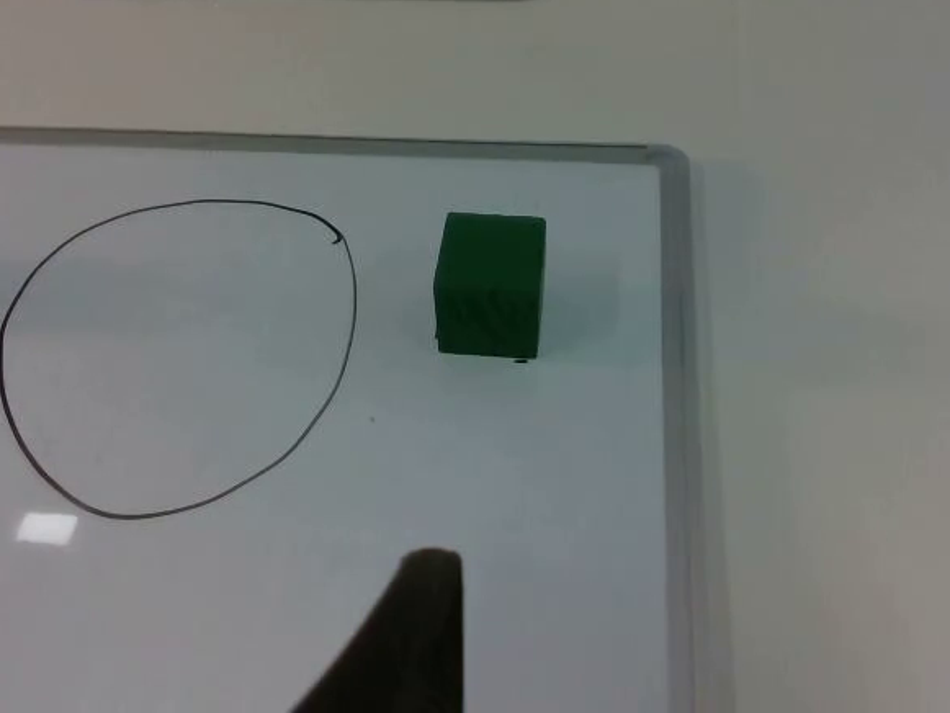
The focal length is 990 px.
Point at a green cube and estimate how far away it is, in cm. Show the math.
Position in the image: (491, 255)
Opposite edges: (483, 355), (493, 217)
Span in the image = √((493 - 483)² + (355 - 217)²) = 138 px
Real span ≈ 6.7 cm
Depth = focal length · real span / span in the image = 990 · 6.7 / 138 = 48.1 cm
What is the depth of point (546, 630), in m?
0.393
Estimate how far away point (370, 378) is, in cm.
48.0
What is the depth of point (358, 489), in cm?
43.9
